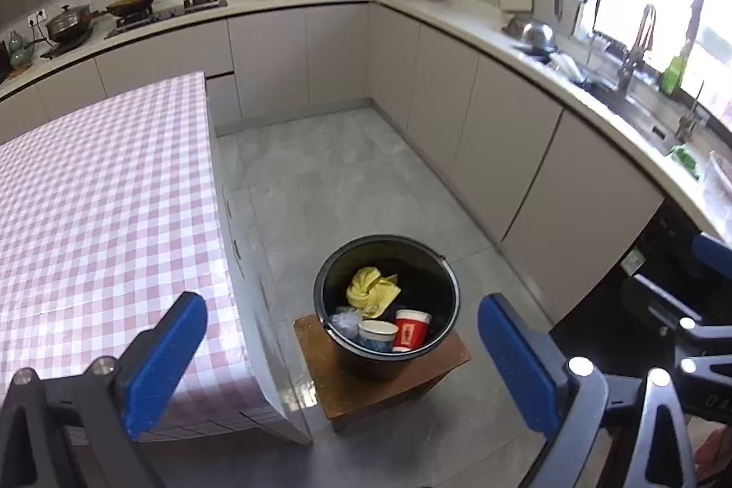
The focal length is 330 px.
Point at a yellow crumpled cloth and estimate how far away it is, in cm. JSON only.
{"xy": [369, 285], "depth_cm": 62.5}
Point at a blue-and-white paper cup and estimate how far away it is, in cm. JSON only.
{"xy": [377, 333], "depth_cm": 55.4}
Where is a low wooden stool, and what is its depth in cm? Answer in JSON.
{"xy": [382, 387], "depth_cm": 62.4}
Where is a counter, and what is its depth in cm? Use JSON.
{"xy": [526, 62], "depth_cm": 94.4}
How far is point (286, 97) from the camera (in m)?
2.008
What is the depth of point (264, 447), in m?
0.836
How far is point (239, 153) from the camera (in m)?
1.905
